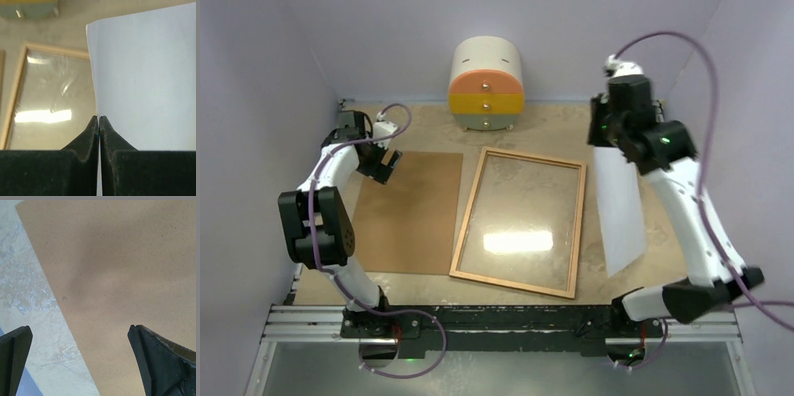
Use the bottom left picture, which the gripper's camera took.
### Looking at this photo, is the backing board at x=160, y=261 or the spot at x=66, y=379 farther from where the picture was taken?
I'd go with the spot at x=66, y=379.

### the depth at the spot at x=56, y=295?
The camera is 22.7 cm from the spot at x=56, y=295.

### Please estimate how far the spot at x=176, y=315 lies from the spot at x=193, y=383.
It comes to 14.7 cm.

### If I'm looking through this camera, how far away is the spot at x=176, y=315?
The spot at x=176, y=315 sits about 20.4 cm away.

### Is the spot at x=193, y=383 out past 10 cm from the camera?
Nope

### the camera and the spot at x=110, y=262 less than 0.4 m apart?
Yep

